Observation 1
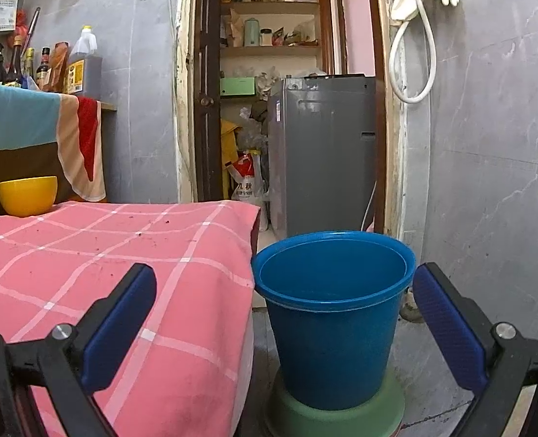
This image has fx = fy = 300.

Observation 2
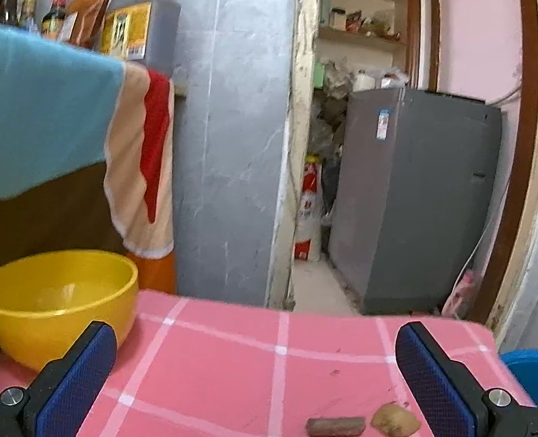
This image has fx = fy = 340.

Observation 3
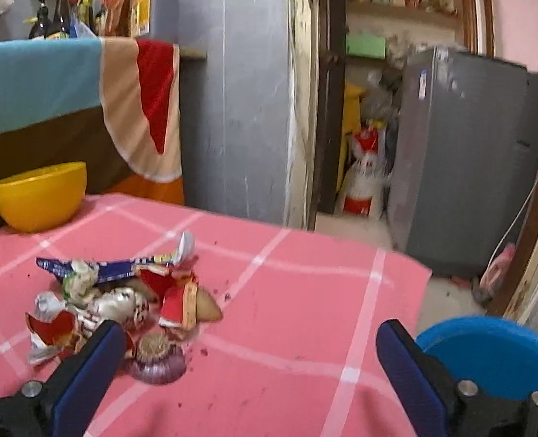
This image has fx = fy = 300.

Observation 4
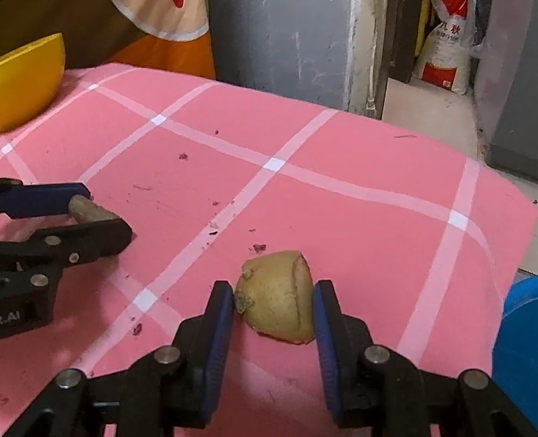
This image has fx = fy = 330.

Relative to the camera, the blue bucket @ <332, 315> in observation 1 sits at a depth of 0.363 meters.
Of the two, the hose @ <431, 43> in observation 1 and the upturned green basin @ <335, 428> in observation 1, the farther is the hose.
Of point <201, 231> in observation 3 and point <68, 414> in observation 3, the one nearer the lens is point <68, 414> in observation 3.
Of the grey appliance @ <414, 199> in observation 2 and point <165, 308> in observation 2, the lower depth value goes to point <165, 308> in observation 2.
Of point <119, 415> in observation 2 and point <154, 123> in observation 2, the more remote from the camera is point <154, 123> in observation 2.
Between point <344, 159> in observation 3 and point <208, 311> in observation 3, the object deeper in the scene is point <344, 159> in observation 3.
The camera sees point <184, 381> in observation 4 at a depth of 0.072 meters.
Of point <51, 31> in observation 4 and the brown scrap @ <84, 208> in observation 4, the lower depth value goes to the brown scrap @ <84, 208> in observation 4.
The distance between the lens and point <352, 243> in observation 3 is 0.296 meters.
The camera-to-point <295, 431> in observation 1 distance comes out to 0.479 meters.
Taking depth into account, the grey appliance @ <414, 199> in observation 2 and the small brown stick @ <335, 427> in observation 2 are 1.021 meters apart.
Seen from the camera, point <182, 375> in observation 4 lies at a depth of 0.073 meters.
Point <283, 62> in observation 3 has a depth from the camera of 0.600 meters.
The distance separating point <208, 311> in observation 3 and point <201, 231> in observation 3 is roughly 0.134 meters.
